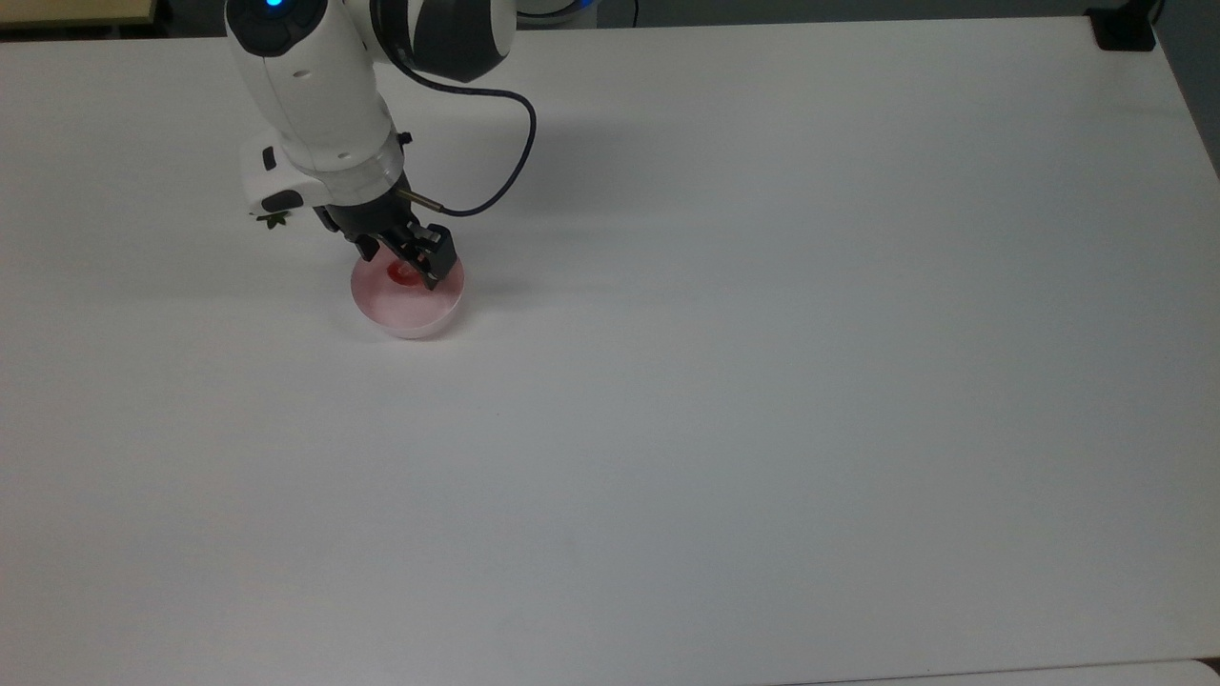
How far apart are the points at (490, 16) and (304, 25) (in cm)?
13.3
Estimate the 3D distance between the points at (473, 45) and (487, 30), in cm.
1.5
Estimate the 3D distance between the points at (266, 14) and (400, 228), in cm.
24.1
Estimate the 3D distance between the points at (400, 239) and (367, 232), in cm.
4.3
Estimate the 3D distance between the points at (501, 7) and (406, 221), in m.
0.219
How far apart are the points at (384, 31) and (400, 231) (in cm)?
19.1
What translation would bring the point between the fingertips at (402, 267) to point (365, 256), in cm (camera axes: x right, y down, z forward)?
-3.6, -1.0, -0.6
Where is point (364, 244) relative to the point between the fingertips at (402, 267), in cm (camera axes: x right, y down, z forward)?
-3.4, -2.1, -1.8
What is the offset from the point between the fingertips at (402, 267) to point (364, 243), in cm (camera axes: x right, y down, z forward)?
-3.4, -2.2, -1.9
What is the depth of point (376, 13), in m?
0.612
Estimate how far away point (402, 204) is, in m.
0.740
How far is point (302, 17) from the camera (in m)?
0.546
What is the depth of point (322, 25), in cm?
55.0
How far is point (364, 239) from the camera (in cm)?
84.9
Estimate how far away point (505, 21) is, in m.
0.629
